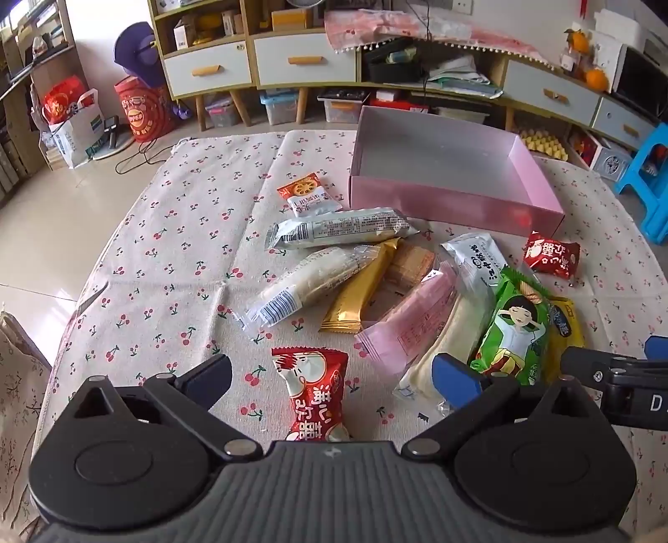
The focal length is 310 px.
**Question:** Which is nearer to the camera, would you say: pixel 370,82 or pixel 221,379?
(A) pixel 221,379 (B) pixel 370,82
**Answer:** A

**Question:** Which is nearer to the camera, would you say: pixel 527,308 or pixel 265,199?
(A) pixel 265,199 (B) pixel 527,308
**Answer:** B

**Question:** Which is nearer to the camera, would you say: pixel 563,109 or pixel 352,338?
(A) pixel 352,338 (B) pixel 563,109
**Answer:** A

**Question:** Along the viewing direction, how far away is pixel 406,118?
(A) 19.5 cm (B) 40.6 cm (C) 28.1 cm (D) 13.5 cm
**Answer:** B

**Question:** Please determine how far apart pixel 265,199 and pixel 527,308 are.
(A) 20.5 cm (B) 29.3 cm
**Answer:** B

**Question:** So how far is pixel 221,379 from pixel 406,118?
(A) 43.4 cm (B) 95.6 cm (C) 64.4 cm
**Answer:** A

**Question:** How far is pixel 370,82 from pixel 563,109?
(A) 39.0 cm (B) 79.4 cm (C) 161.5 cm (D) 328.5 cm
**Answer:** B

